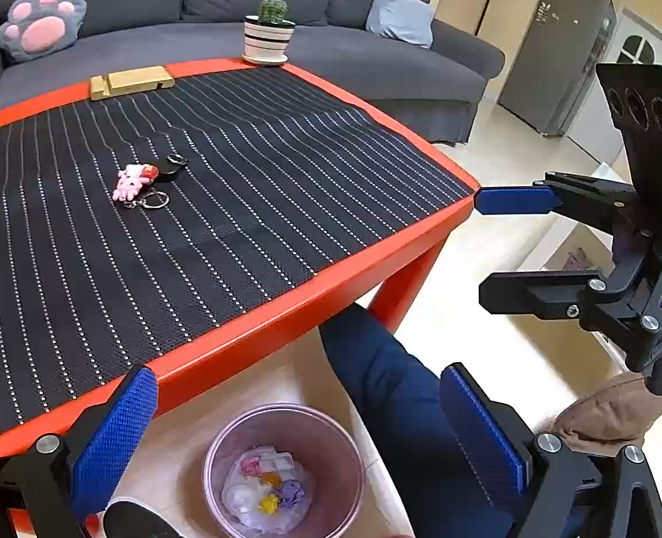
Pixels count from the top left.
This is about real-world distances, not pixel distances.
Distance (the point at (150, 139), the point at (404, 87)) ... 113 cm
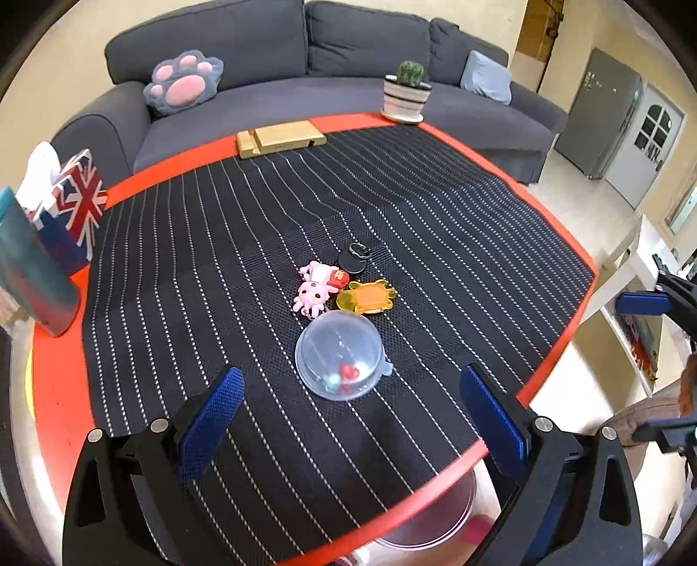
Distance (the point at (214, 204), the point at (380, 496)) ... 31 cm
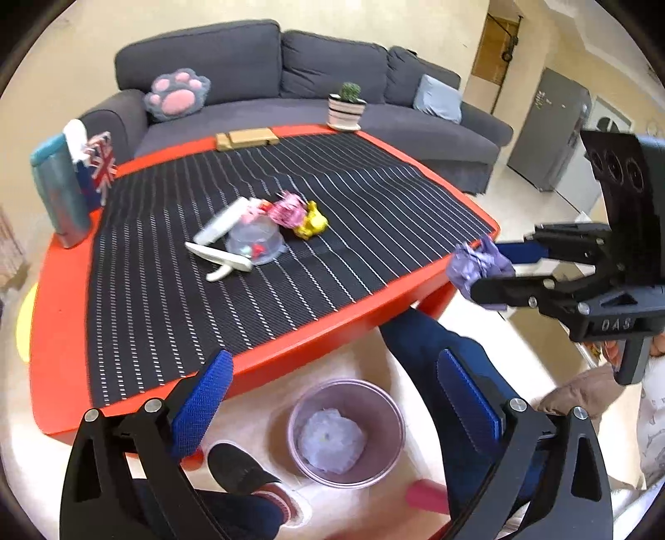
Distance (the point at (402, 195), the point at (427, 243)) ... 12 cm
